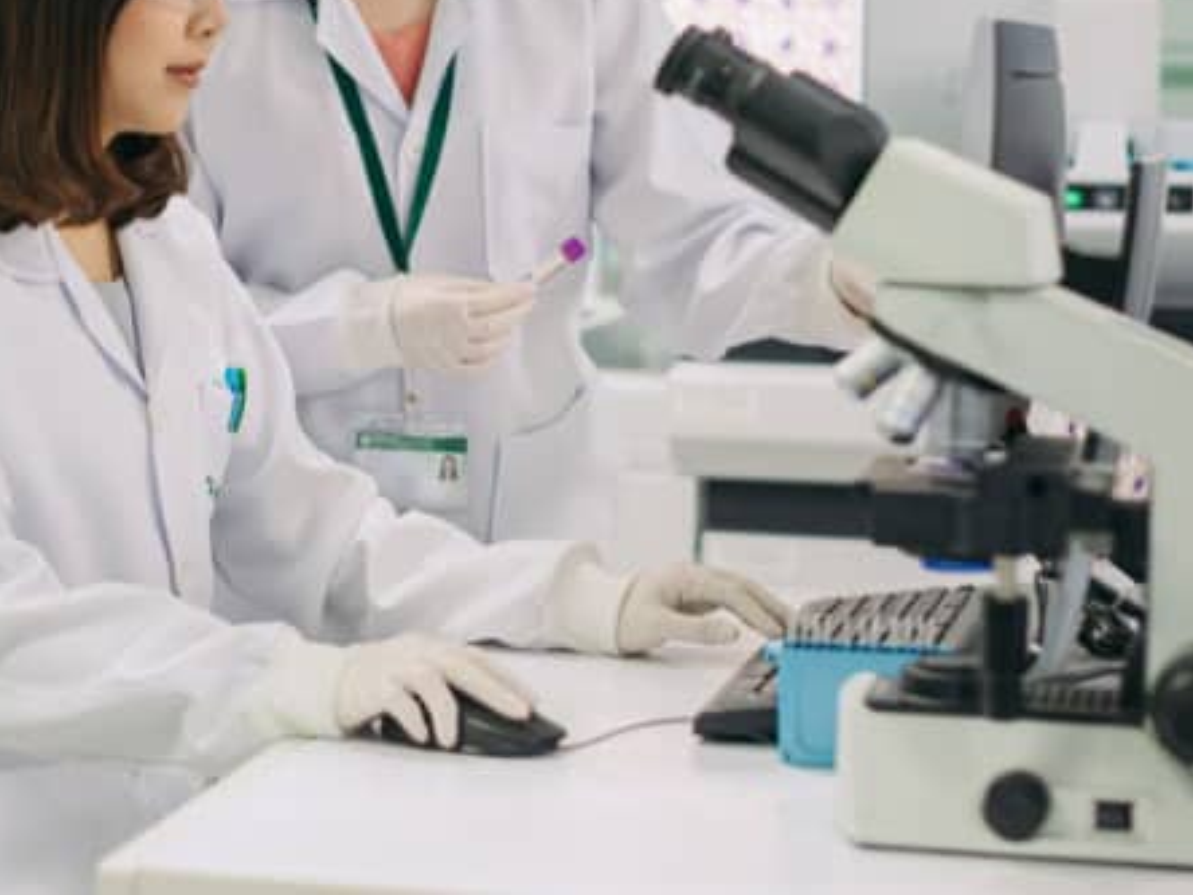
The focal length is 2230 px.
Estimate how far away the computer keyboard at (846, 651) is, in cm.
123.9
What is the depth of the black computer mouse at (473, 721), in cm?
118.8
